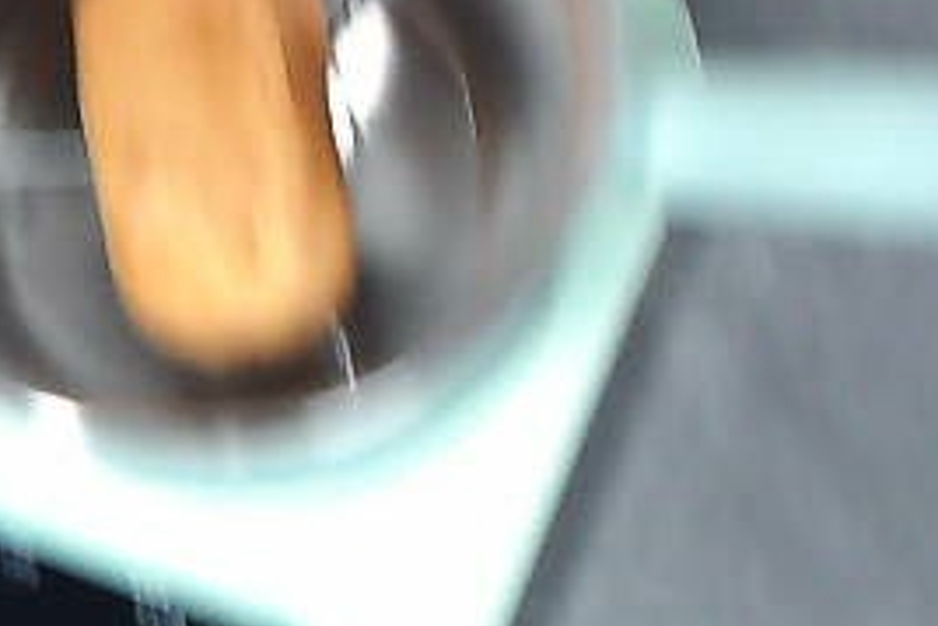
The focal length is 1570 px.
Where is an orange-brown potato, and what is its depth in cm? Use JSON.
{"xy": [211, 120], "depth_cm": 29.0}
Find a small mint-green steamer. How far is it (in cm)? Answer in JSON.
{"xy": [358, 596], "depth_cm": 35.9}
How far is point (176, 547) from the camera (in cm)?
36.3
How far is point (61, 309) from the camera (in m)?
0.311
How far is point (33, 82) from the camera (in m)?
0.316
